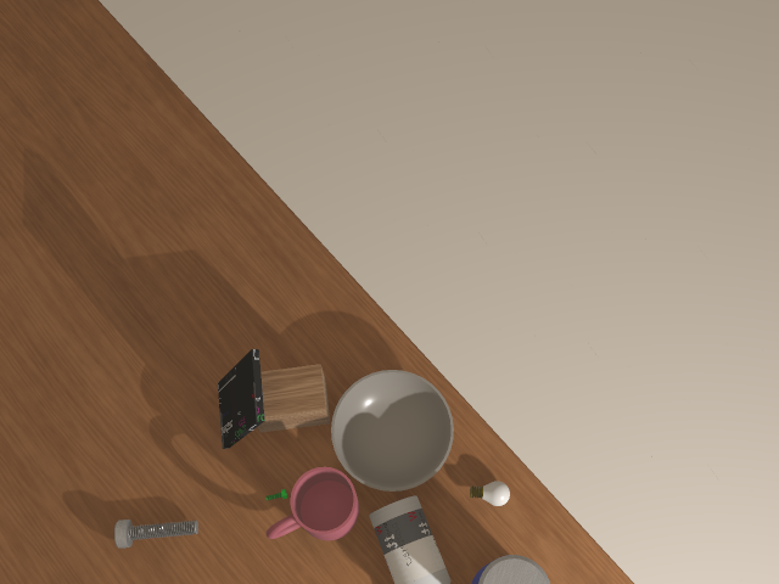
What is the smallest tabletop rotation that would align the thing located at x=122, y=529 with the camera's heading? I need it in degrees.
86°
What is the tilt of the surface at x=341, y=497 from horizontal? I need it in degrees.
0°
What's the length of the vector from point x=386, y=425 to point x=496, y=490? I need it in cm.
14.7 centimeters
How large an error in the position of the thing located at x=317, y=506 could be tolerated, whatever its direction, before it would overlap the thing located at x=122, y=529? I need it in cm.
8.4 centimeters
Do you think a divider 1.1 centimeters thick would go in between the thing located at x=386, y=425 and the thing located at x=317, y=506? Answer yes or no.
no
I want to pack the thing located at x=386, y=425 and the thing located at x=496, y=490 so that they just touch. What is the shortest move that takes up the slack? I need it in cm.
4.4 centimeters
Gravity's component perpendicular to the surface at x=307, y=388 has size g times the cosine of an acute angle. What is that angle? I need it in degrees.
0°
